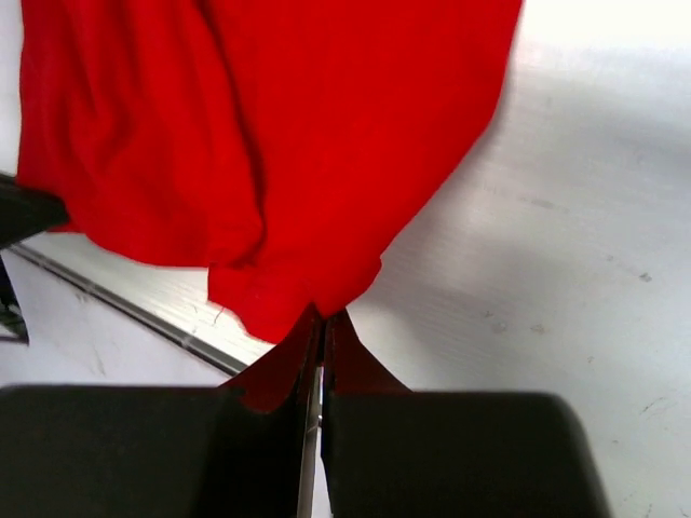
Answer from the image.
Operator: So is point x=516, y=242 further from the camera than 0.064 meters, would you say?
1: No
2: Yes
Robot: 2
Operator: How far into the scene is point x=446, y=177, counting from the camera?
1: 0.150 meters
2: 0.072 meters
3: 0.035 meters
4: 0.017 meters
Robot: 1
Operator: Camera-to-point x=21, y=202 range?
1: 0.195 meters
2: 0.119 meters
Robot: 1
Operator: What's the camera depth reading for point x=498, y=157?
1: 0.084 meters
2: 0.048 meters
3: 0.146 meters
Robot: 3
Operator: What is the Euclidean distance between point x=349, y=86 and point x=21, y=202?
1: 0.163 meters
2: 0.238 meters
Robot: 1
Operator: How far back from the lens is point x=367, y=45?
1: 0.142 meters
2: 0.242 meters
Robot: 1
Operator: Now find how far point x=516, y=242 is from point x=498, y=157.
1: 0.022 meters
2: 0.032 meters
3: 0.015 meters
Robot: 2
